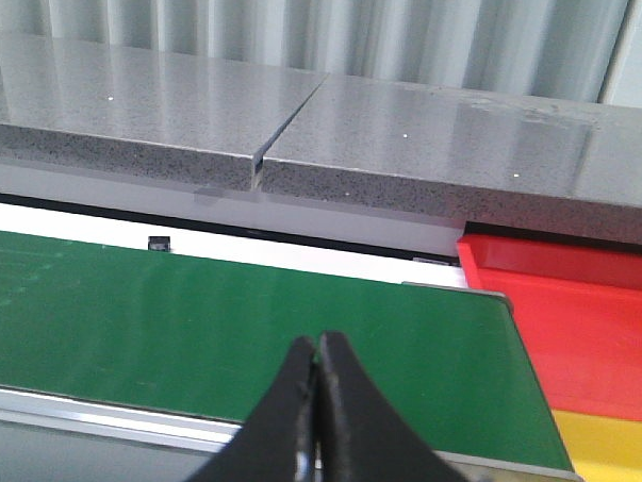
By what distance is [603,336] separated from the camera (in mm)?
462

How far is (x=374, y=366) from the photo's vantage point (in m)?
0.296

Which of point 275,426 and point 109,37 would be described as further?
point 109,37

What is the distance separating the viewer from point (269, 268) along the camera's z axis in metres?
0.379

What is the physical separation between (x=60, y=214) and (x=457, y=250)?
0.436m

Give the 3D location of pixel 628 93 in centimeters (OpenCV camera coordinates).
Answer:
(55.8, -26.9, 96.2)

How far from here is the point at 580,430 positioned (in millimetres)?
333

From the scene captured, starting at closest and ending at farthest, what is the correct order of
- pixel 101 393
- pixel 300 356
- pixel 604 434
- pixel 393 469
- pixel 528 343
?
pixel 393 469, pixel 300 356, pixel 101 393, pixel 604 434, pixel 528 343

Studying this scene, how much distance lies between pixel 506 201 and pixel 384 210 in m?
0.117

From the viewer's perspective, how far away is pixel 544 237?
0.536 metres

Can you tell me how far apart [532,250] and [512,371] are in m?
0.263

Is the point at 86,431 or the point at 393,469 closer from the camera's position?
the point at 393,469

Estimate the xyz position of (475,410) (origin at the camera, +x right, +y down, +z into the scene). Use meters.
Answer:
(0.079, 0.087, 0.274)

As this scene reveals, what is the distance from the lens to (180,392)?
0.265 m

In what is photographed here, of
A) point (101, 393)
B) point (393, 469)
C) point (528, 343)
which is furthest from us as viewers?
point (528, 343)

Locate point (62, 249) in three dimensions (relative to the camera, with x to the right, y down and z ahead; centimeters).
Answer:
(-18.5, 0.6, 37.5)

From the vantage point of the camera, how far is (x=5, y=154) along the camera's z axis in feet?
1.834

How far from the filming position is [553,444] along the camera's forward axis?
0.258 meters

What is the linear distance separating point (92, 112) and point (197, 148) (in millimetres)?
168

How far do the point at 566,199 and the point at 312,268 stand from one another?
25.1 cm

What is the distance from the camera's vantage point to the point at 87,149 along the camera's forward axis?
1.783 ft

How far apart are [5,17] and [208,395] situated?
1.050m

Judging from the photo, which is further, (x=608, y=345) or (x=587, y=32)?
(x=587, y=32)
